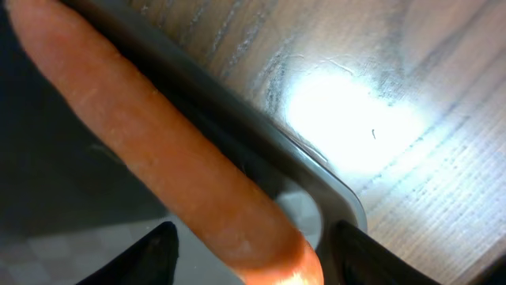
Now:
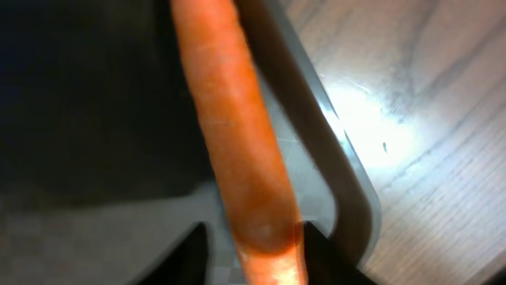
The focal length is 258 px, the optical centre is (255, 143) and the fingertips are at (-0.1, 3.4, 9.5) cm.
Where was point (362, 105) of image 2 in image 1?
[348, 88]
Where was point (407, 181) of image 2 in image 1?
[398, 171]
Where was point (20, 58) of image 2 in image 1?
out of view
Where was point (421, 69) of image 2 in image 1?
[411, 46]
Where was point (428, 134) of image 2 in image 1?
[419, 120]
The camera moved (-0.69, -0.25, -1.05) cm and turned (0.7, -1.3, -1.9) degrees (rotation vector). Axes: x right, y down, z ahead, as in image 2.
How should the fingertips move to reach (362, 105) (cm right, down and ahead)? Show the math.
Same point in image 1: (348, 88)
Lens distortion: small
Without the rotation = (348, 88) rotated by (-0.7, 1.3, 1.9) degrees = (356, 94)
Disparity in y = 94 - 105 = -11 px
Pixels from centre = 94 - 143 = -49 px
Depth = (focal length * move down - pixels from centre * move ahead) / disparity = (258 * (-0.25) - (-49) * (-1.05)) / (-11) = (-64.5 - 51.45) / (-11) = -115.95 / (-11) = 10.5 cm
Right of the camera = (x - centre x) * depth / focal length = (362 - 255) * 10.5 / 258 = 4.4 cm
Down from the camera = (y - centre y) * depth / focal length = (105 - 143) * 10.5 / 258 = -1.5 cm
From the fingertips = (right, down, depth) - fingertips = (4.4, -1.5, 10.5) - (-0.1, 3.4, 9.5) = (4.5, -4.9, 1.0) cm
Would the fingertips close on that exact spot? no
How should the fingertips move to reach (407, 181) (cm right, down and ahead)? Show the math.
Same point in image 1: (398, 171)
Lens distortion: small
Without the rotation = (398, 171) rotated by (-0.7, 1.3, 1.9) degrees = (405, 179)
Disparity in x = 405 - 407 = -2 px, too small to triangulate
Depth by eye ≈ 12.6 cm
Right of the camera = (x - centre x) * depth / focal length = (407 - 255) * 12.6 / 258 = 7.4 cm
Down from the camera = (y - centre y) * depth / focal length = (181 - 143) * 12.6 / 258 = 1.9 cm
From the fingertips = (right, down, depth) - fingertips = (7.4, 1.9, 12.6) - (-0.1, 3.4, 9.5) = (7.5, -1.5, 3.1) cm
Would the fingertips close on that exact spot? no
